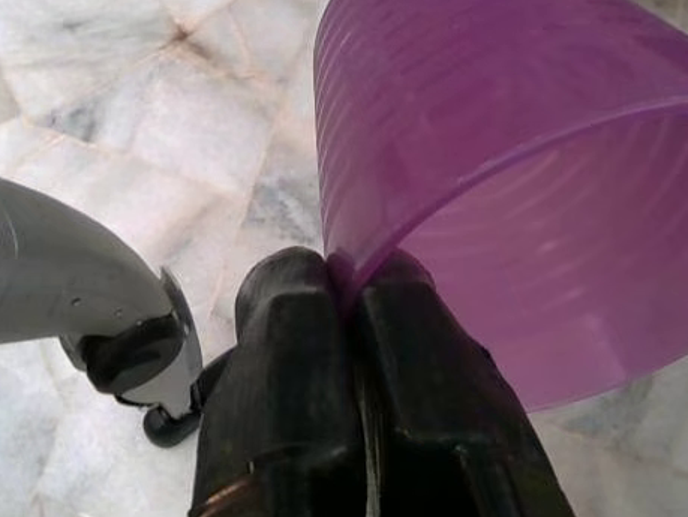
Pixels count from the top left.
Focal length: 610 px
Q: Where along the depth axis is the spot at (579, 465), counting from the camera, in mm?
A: Around 771mm
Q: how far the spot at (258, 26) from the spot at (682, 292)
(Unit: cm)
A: Around 104cm
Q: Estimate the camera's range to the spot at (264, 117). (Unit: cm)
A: Around 97cm
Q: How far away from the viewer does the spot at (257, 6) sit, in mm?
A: Around 1066mm
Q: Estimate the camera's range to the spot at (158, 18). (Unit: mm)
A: Around 1062mm
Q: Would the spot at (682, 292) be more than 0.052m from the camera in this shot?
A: Yes
